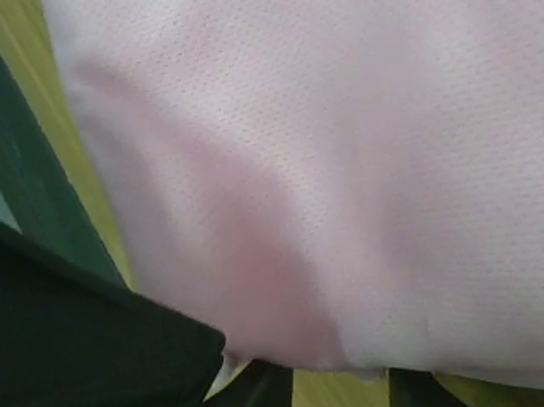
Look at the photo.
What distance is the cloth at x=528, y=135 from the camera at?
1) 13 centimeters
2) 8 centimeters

2

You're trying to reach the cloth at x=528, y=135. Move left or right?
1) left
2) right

2

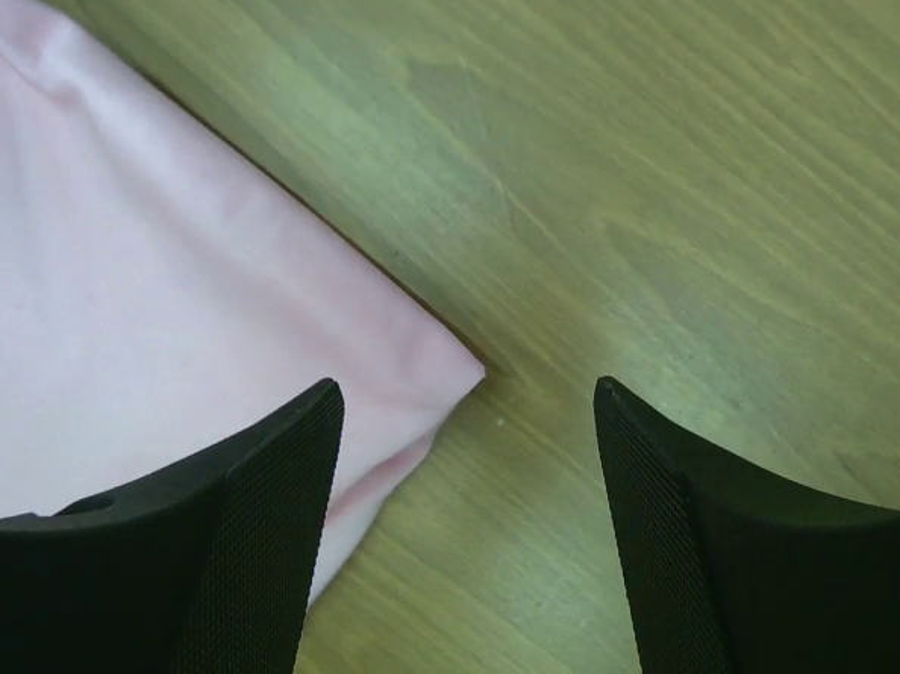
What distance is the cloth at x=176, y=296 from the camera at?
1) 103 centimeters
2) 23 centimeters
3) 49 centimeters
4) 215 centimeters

2

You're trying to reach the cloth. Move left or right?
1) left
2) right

1

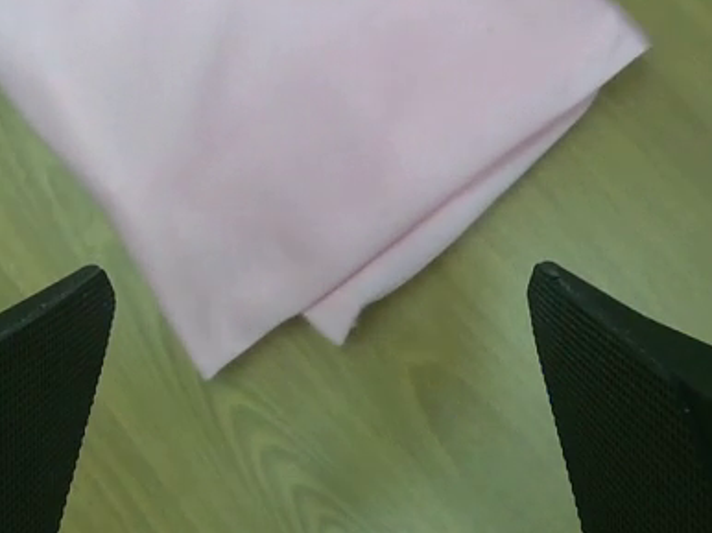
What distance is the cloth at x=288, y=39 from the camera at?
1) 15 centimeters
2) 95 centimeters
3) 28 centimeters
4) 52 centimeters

3

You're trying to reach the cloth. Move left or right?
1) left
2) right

1

